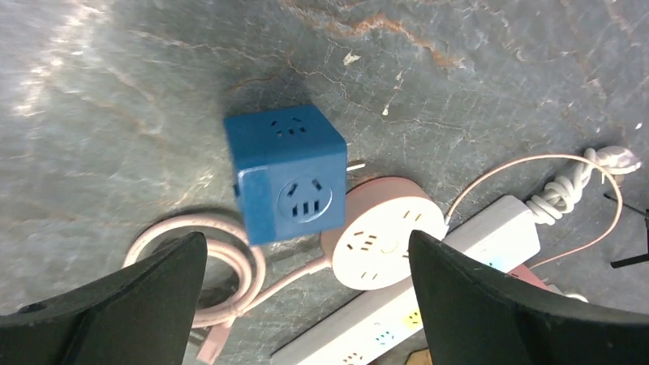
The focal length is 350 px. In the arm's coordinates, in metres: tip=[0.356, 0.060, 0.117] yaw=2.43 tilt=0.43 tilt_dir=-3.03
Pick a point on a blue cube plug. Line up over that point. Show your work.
Blue cube plug: at (286, 145)
Where the gripper would land: (282, 190)
Gap right in the image ≈ 0.005 m
Gap up in the image ≈ 0.020 m
Image right, in the arm's axes = (cos(yaw), sin(yaw)) = (cos(2.43), sin(2.43)) = (-0.757, 0.653)
Image up, in the arm's axes = (-sin(yaw), cos(yaw)) = (-0.653, -0.757)
Move = gap right * image right + gap up * image up = 0.005 * (-0.757, 0.653) + 0.020 * (-0.653, -0.757) = (-0.017, -0.012) m
Goal = tip + move = (0.356, 0.060) + (-0.017, -0.012) = (0.339, 0.048) m
Distance to move = sqrt((-0.017)^2 + (-0.012)^2) = 0.021 m
Already lined up (within 0.02 m)? 0.021 >= 0.02, so no
